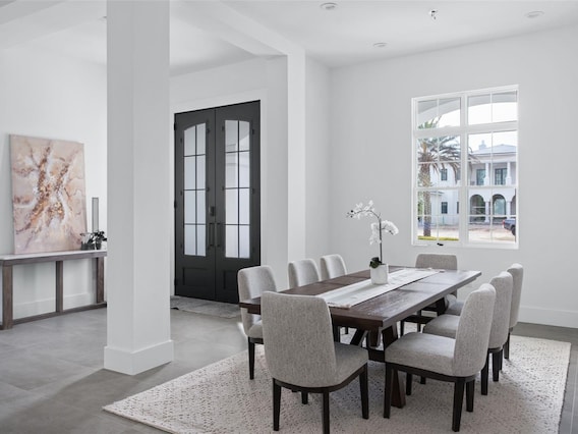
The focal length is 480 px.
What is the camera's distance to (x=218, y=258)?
7029mm

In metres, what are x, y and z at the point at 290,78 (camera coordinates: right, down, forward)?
(0.02, -1.67, 5.84)

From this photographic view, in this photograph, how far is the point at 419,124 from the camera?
6.37 metres

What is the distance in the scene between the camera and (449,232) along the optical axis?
6190 millimetres

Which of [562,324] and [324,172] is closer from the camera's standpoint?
[562,324]

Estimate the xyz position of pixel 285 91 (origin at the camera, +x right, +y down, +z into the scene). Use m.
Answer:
(-0.04, -1.50, 5.78)

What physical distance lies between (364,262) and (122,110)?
395 cm

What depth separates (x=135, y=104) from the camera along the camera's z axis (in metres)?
3.80

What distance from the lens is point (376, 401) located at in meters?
3.19

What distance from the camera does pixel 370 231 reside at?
6659mm

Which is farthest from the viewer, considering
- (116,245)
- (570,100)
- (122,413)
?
(570,100)

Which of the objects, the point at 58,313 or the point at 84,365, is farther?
the point at 58,313

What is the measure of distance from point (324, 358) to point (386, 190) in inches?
167

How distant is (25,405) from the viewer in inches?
125

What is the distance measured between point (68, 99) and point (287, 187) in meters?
3.18

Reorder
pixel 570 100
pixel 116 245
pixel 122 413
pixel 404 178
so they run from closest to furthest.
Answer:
pixel 122 413 < pixel 116 245 < pixel 570 100 < pixel 404 178

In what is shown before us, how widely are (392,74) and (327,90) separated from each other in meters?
0.95

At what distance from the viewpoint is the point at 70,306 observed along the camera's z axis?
6.38 meters

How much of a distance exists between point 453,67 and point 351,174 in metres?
1.88

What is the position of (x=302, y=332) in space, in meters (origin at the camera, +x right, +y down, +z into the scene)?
(0.07, 0.61, 2.56)

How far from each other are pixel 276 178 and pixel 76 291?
3120 mm

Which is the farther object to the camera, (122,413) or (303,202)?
(303,202)

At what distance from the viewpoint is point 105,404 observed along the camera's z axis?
319cm
